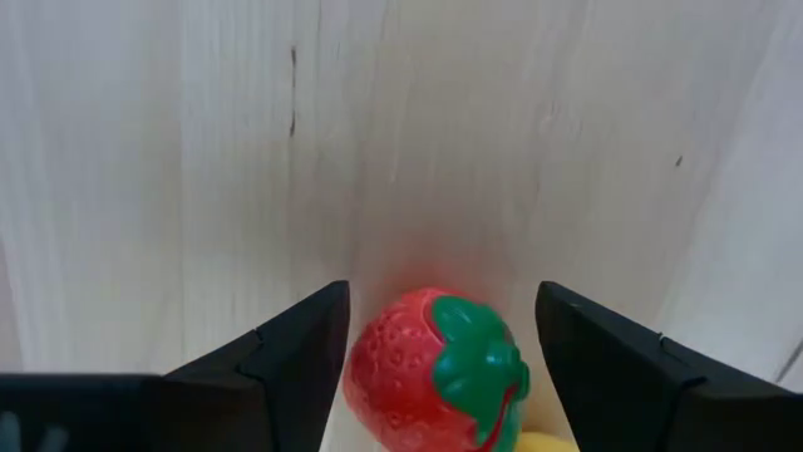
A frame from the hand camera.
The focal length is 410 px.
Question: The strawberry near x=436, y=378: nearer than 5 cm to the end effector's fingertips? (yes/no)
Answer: yes

